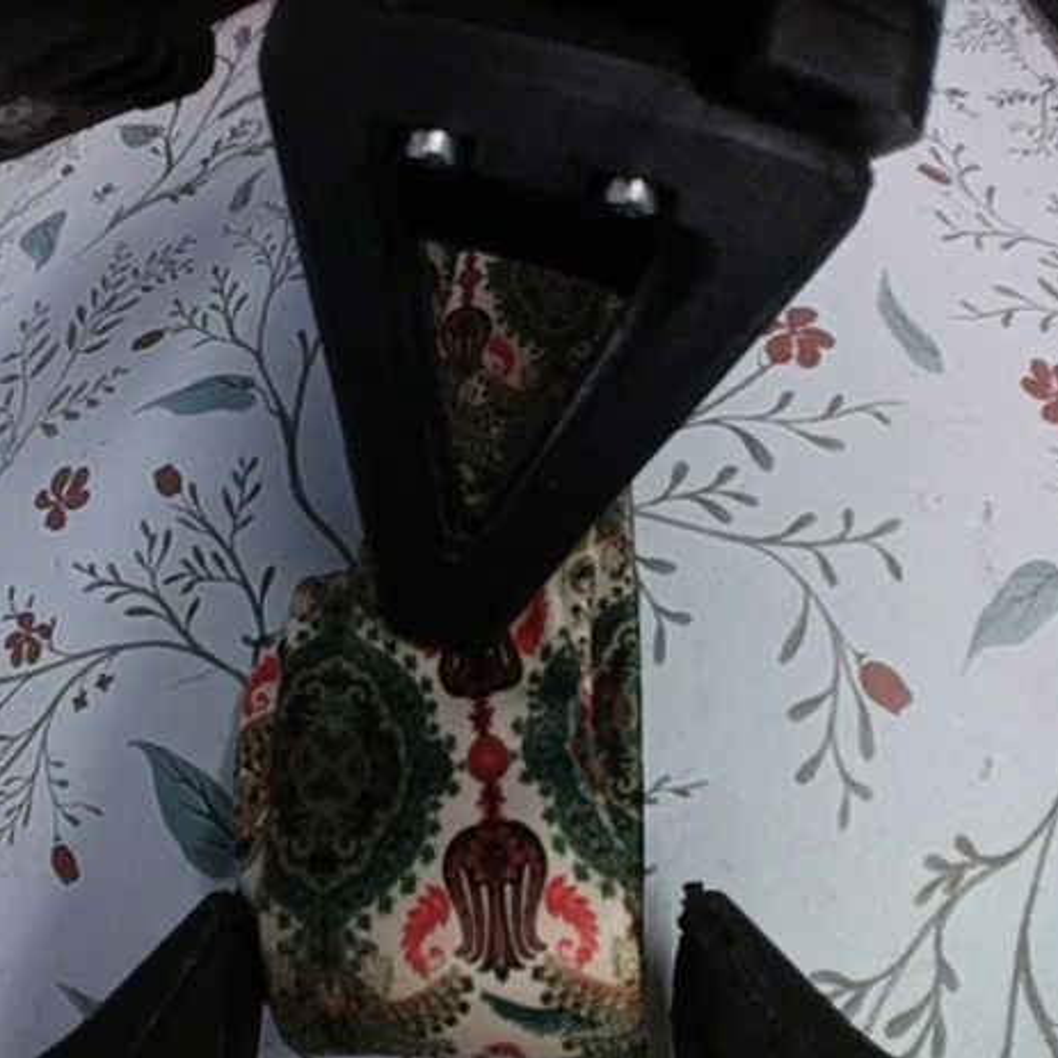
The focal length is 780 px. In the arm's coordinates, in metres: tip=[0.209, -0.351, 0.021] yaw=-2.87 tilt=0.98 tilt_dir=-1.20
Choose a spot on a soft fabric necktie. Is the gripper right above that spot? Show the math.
Soft fabric necktie: at (442, 800)
Going straight down, the gripper lands at: (466, 931)
Offset right in the image: about 0.000 m
Offset up in the image: about 0.015 m
Image right, in the arm's axes = (cos(yaw), sin(yaw)) = (cos(-2.87), sin(-2.87)) = (-0.963, -0.268)
Image up, in the arm's axes = (-sin(yaw), cos(yaw)) = (0.268, -0.963)
Move = offset right * image right + offset up * image up = 0.000 * (-0.963, -0.268) + 0.015 * (0.268, -0.963) = (0.004, -0.014) m
Goal = tip + move = (0.209, -0.351) + (0.004, -0.014) = (0.213, -0.365) m
Length of the move = sqrt(0.004^2 + (-0.014)^2) = 0.015 m
Lined up (within 0.02 m)? 0.015 < 0.02, so yes
